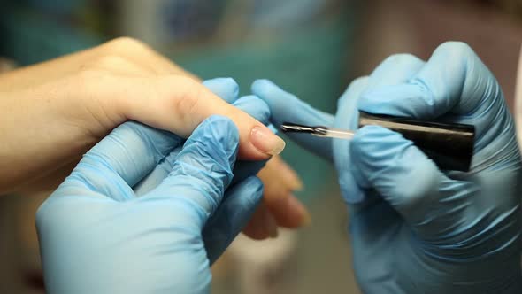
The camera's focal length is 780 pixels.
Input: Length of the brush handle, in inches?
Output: Around 1.7 in.
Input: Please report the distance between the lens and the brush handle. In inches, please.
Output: Around 10.7 in.
